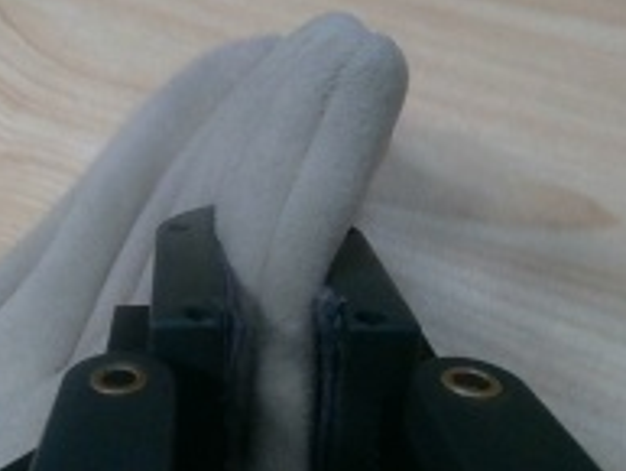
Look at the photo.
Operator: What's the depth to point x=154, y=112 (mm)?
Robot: 167 mm
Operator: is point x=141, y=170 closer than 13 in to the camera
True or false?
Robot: true
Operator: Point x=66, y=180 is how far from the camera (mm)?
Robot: 175 mm
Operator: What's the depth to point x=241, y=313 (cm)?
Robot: 9.3 cm
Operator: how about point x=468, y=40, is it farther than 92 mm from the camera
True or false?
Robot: true
